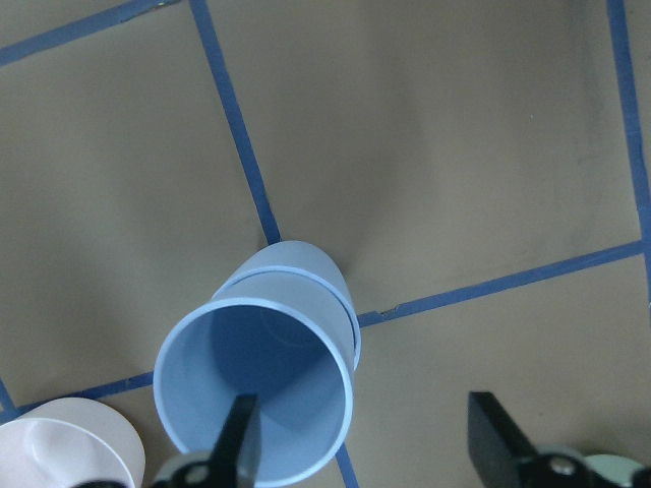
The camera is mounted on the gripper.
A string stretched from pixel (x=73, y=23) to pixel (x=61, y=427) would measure 28.3 cm.
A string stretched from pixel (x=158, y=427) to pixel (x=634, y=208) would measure 37.4 cm.
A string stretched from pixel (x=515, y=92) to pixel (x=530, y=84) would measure 1.0 cm.
